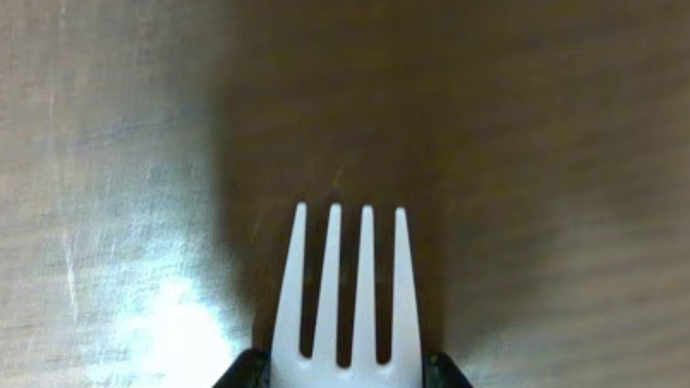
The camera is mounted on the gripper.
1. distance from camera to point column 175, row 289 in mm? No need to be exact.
94 mm
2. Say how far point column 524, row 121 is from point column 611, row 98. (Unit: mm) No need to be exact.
13 mm
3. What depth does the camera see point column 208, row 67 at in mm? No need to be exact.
82 mm
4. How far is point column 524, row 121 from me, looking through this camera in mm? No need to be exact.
82 mm
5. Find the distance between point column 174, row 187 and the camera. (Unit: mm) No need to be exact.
88 mm
